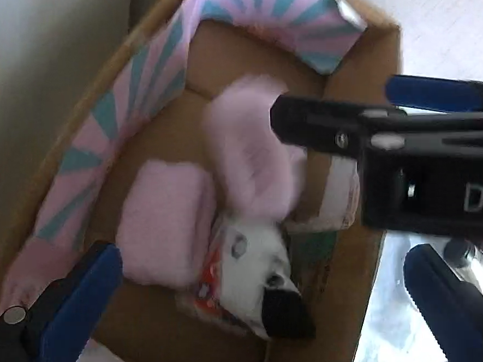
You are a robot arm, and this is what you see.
### Find the true width of the pink fluffy cloth seen at [168, 212].
(A) 59 millimetres (B) 99 millimetres (C) 35 millimetres (D) 21 millimetres
A

